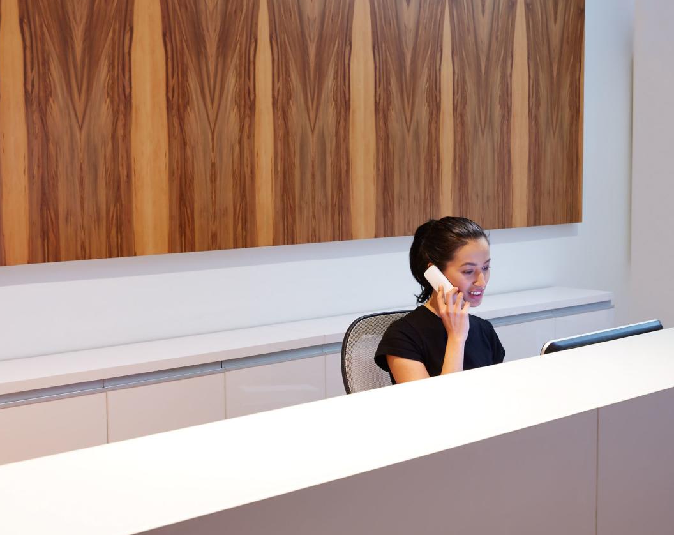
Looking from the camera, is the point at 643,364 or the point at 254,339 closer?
the point at 643,364

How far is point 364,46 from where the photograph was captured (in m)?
3.87

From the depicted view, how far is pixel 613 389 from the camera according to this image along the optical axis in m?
1.28

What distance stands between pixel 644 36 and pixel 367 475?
4.71 m

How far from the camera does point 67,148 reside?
3.11 m

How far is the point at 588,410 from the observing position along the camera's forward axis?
1.16m

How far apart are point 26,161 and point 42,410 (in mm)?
928

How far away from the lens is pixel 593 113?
16.2 ft

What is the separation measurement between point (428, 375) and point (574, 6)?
317 centimetres

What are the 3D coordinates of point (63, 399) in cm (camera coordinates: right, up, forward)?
(-97, -46, 287)

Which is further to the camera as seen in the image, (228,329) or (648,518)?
(228,329)

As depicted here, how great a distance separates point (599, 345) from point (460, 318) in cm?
76

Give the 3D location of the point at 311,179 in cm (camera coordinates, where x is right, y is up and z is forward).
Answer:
(-12, 41, 376)

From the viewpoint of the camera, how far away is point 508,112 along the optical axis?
4428mm

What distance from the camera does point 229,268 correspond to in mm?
3638

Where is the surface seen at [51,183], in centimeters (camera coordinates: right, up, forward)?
(-109, 32, 310)

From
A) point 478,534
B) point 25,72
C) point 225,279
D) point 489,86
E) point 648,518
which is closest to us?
point 478,534

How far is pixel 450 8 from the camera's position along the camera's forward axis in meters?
4.15

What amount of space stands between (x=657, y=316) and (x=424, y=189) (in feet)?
6.22

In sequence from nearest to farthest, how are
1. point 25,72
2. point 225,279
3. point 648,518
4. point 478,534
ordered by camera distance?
point 478,534 < point 648,518 < point 25,72 < point 225,279

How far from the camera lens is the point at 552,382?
4.40 feet

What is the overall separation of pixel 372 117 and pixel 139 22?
1.22 metres

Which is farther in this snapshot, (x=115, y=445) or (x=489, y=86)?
(x=489, y=86)
